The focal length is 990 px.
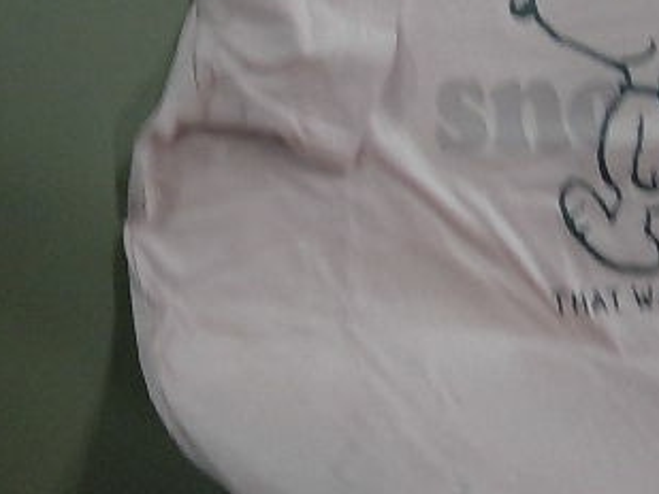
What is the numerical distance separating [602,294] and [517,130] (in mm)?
86

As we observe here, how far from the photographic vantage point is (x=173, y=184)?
42.9 cm

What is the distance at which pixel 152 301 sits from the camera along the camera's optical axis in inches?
16.28

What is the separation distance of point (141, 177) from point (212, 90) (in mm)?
49

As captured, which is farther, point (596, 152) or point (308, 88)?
point (596, 152)

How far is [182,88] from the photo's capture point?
429mm

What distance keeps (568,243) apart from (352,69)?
13.0 centimetres

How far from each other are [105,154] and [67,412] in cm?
11.3

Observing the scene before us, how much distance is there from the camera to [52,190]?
0.435 metres

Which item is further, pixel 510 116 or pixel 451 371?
pixel 510 116

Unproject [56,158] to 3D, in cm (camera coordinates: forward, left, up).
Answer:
(43.6, 12.0, 3.9)

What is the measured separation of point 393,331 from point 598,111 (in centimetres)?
14.8

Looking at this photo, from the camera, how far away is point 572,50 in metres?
0.467

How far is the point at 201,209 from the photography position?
42.9 centimetres

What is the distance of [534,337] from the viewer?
0.451m

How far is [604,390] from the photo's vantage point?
1.482ft

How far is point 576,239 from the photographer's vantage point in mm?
466

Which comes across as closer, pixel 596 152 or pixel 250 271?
pixel 250 271

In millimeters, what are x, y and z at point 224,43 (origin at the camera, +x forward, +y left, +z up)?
(433, 46, 90)

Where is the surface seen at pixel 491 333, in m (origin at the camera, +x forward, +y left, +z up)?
(0.445, -0.072, -0.038)

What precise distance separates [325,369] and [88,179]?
0.440 ft
